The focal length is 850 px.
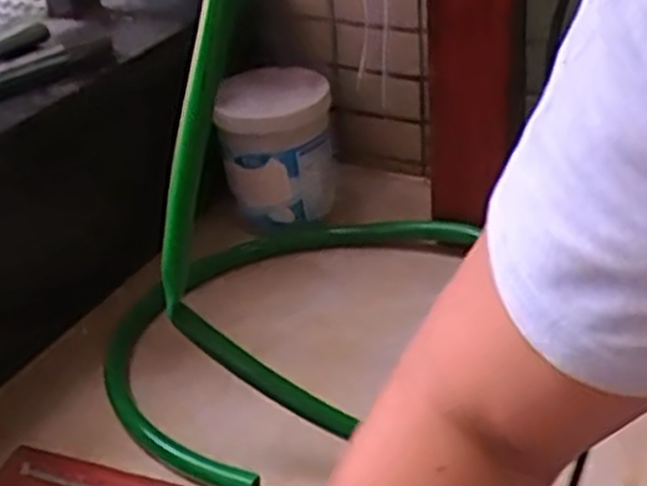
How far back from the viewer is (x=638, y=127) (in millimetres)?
201

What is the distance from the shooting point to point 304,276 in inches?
32.25

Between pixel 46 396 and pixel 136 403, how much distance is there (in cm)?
10.3

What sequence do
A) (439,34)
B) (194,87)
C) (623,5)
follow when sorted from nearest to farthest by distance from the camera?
(623,5) → (194,87) → (439,34)

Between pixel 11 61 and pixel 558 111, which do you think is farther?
pixel 11 61

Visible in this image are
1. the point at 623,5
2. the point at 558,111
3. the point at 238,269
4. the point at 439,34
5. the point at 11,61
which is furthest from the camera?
the point at 238,269

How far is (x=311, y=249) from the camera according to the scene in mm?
853

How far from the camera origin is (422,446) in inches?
12.12

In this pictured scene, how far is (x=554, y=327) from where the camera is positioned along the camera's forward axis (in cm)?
25.5

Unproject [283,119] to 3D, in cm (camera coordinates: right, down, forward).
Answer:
(-3.8, -11.7, 80.8)

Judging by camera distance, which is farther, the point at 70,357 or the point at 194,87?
the point at 70,357

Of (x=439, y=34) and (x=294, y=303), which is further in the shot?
(x=294, y=303)

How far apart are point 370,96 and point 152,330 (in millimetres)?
336

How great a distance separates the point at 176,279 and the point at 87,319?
283mm

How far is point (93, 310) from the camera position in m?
0.804

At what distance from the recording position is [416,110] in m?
0.893

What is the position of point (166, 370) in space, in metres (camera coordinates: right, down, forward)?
(-0.132, 0.107, 0.720)

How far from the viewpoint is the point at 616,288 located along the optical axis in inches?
9.15

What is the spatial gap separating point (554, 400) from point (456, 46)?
44.5 cm

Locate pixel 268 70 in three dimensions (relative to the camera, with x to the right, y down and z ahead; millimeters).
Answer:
(-57, -177, 876)

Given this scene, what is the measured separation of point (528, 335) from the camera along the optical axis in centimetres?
26.4

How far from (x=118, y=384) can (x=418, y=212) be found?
39.4 cm

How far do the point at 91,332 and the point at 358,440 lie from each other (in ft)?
1.695
